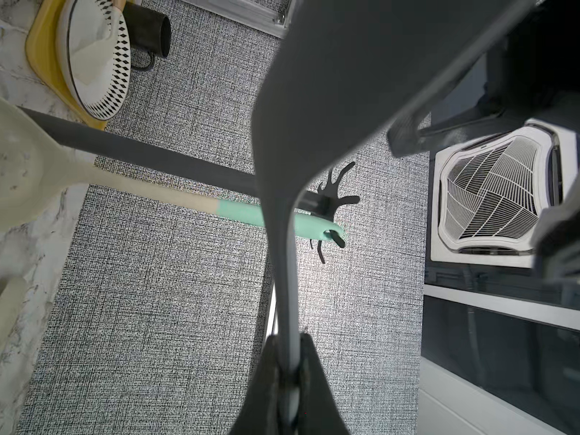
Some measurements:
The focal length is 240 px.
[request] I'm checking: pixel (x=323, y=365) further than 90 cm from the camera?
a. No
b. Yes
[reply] a
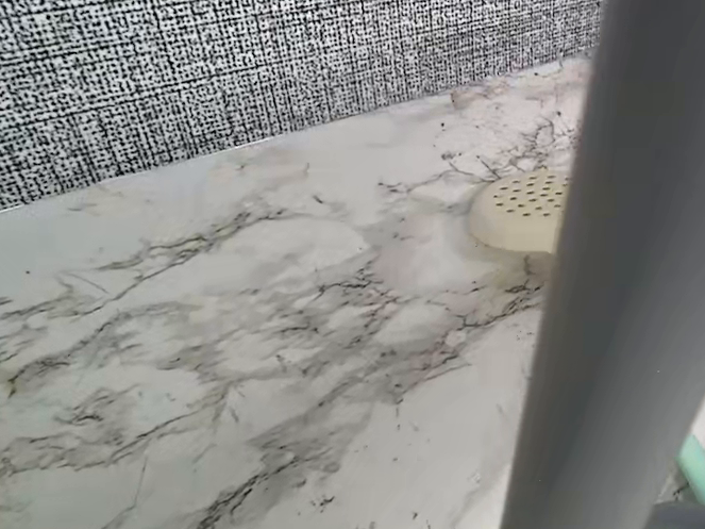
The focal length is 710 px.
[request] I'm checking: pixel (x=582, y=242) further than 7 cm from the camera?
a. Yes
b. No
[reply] b
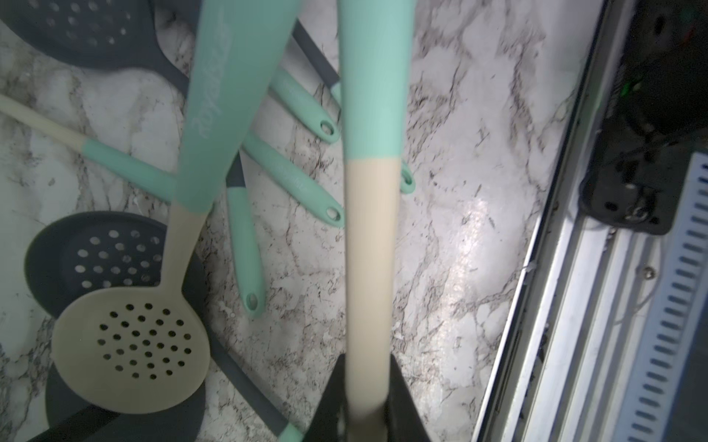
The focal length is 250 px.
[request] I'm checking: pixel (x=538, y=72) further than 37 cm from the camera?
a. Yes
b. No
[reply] b
